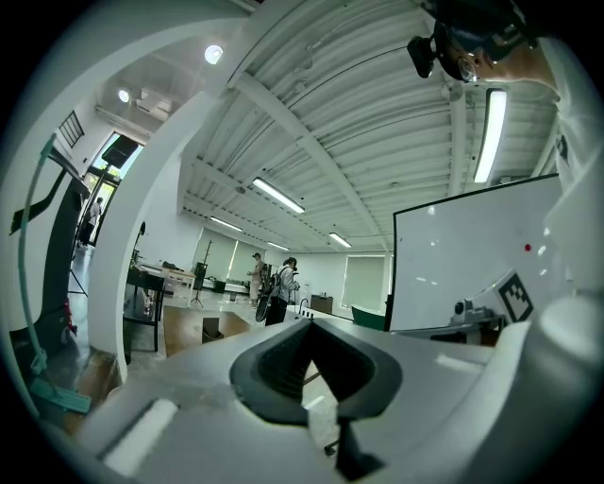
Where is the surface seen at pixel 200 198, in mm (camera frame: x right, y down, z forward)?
(-3166, -1436, 3626)

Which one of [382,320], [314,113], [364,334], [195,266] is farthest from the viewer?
[195,266]

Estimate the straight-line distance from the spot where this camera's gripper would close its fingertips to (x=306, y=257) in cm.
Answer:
540.1

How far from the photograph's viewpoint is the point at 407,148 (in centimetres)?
138.3

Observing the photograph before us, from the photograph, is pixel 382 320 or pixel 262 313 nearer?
pixel 262 313

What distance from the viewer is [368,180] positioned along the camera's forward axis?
2.10 metres

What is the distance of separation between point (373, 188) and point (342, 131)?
1162 millimetres

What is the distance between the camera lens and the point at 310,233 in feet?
14.36

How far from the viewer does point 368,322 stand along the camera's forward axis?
149.58 inches

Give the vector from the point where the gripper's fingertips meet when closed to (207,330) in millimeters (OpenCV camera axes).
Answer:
(-433, 315, 381)

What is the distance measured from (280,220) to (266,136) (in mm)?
2716

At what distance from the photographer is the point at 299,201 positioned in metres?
3.13

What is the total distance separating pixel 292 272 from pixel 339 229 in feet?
7.53

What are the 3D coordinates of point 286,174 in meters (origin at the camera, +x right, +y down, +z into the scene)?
(-0.332, -1.260, 2.356)

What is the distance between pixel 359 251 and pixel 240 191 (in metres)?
4.03

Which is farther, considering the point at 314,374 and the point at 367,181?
the point at 367,181

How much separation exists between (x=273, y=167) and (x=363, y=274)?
409.2cm

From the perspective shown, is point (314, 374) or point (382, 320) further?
point (382, 320)

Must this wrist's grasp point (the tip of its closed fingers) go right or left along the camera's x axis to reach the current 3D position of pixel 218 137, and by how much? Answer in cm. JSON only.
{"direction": "left", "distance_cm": 136.9}

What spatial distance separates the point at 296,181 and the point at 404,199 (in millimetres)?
2050

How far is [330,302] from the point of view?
15.452 feet

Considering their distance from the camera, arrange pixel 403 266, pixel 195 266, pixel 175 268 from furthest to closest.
1. pixel 195 266
2. pixel 175 268
3. pixel 403 266

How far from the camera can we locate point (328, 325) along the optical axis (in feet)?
0.30

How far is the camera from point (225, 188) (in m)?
3.09

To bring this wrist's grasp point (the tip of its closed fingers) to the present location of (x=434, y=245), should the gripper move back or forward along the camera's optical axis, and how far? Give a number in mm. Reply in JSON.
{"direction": "forward", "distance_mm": 548}

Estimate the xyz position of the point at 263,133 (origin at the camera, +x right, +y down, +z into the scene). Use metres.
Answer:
(-0.578, -1.562, 1.648)

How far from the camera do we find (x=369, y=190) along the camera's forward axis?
2.31 metres
